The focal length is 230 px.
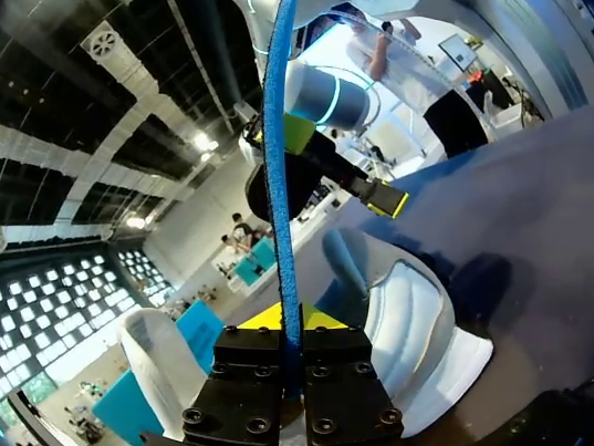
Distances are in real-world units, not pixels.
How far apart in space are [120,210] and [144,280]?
2245 mm

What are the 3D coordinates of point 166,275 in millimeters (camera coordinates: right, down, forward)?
(-4076, 1664, 6413)

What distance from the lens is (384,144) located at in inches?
139.00

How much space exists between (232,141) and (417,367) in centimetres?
704.4

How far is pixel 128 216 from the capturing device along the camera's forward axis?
5971mm

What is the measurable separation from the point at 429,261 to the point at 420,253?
0.03 m

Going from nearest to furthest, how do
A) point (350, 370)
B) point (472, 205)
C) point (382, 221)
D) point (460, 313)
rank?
1. point (350, 370)
2. point (460, 313)
3. point (472, 205)
4. point (382, 221)

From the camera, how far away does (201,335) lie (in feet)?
1.56

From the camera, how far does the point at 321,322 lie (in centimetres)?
9.3

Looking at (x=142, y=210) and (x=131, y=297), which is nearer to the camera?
(x=131, y=297)

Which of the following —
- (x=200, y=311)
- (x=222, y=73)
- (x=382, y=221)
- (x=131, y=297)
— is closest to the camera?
(x=382, y=221)

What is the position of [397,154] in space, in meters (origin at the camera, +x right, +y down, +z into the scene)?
(1.650, -1.108, 3.465)

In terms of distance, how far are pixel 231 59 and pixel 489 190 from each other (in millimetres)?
5792

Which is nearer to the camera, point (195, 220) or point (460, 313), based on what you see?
point (460, 313)

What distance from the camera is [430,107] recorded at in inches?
41.75

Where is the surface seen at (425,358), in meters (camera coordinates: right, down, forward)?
(0.061, 0.065, 0.086)

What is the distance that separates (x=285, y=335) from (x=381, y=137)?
3900mm

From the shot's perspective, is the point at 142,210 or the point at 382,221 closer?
the point at 382,221

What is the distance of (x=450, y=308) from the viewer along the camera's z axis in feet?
0.32

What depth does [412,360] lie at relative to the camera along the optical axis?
86mm

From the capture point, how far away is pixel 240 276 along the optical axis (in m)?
1.45

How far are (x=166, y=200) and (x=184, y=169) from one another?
1.11 meters

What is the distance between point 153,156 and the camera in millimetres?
5187
